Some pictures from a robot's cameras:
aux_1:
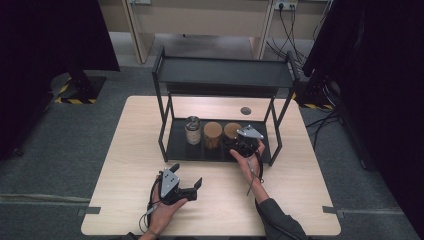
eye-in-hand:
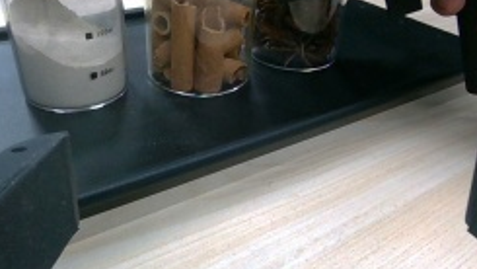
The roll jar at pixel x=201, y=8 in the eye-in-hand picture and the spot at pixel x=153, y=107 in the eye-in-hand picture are 6 centimetres apart.
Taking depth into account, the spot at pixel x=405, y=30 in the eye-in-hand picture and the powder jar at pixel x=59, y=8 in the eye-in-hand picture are 31 centimetres apart.
